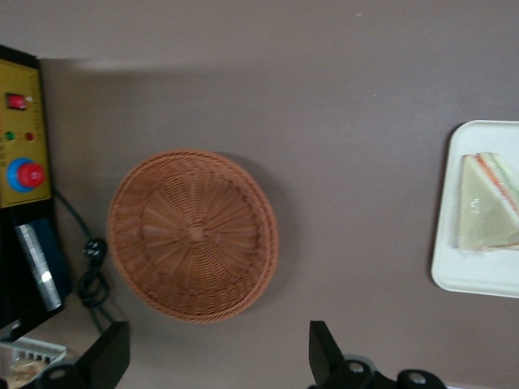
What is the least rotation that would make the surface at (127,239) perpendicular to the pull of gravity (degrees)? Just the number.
51
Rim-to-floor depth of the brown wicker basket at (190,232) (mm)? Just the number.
41
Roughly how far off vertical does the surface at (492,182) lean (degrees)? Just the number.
88
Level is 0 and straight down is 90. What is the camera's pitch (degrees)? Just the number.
77
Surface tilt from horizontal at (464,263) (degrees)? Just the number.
0
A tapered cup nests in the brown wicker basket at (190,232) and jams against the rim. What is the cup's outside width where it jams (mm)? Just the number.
269
